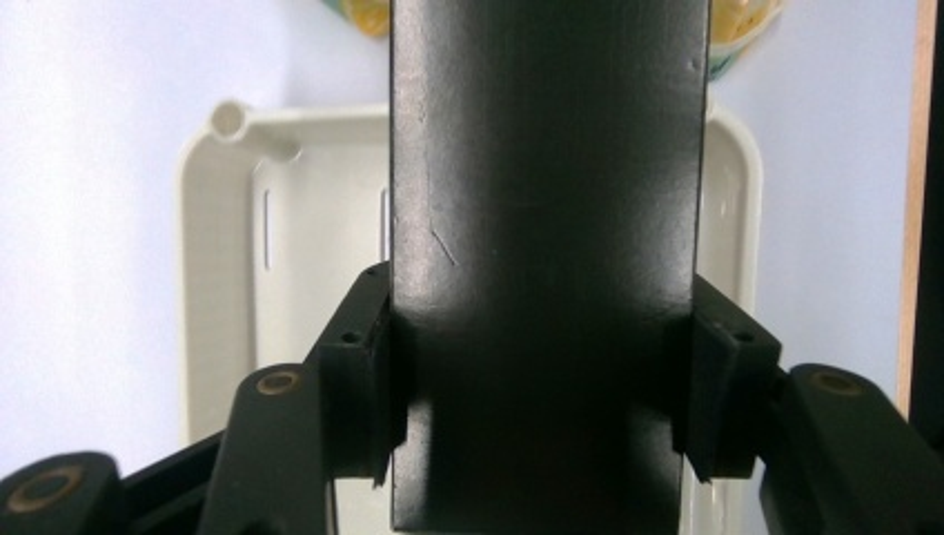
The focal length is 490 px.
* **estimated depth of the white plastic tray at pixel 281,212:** 21.6 cm
